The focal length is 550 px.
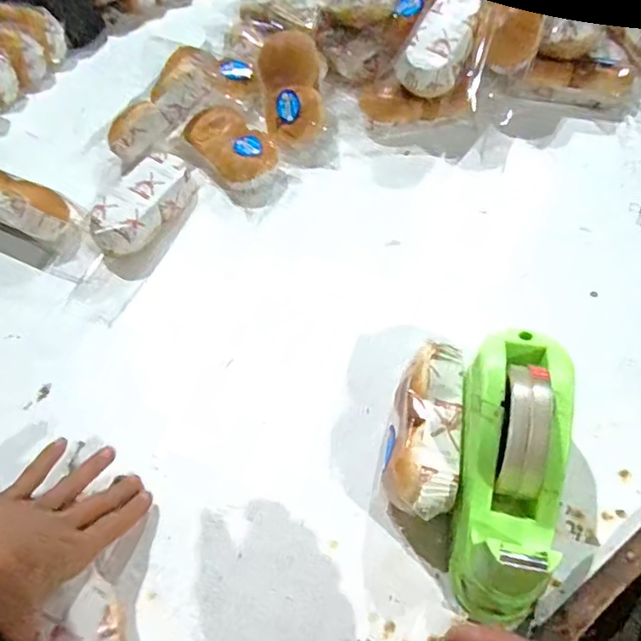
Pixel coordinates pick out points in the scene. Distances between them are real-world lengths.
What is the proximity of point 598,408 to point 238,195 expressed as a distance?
17.80 inches

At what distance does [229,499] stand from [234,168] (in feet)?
1.27

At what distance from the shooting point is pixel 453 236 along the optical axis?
0.62m

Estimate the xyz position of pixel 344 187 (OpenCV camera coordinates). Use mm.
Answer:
(30, -162, 668)

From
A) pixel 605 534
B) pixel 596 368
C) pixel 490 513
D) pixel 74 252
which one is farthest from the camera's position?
pixel 74 252

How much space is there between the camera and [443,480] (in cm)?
41.1

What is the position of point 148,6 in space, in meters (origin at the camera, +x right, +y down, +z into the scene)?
(-0.292, -0.532, 0.930)

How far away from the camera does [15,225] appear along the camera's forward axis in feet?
2.03

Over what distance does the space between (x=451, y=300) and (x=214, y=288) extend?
25.6 centimetres

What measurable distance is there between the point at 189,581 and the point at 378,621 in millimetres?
155

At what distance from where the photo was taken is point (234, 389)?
53.4cm

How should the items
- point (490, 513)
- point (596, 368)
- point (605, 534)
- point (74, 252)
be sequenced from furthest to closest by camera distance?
point (74, 252), point (596, 368), point (605, 534), point (490, 513)

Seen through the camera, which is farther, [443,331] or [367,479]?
[443,331]

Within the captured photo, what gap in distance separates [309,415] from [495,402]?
0.18 m

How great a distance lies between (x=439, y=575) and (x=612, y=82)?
630 mm

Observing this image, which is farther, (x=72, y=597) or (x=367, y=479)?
(x=367, y=479)

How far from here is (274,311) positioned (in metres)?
0.58

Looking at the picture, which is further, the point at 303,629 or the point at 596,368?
the point at 596,368

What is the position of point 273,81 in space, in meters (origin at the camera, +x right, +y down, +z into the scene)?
(-0.060, -0.302, 0.693)

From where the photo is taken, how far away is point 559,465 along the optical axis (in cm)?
38.5

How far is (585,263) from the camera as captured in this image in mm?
594

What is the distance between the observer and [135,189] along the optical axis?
0.62 m

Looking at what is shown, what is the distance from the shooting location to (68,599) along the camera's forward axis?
1.270 ft
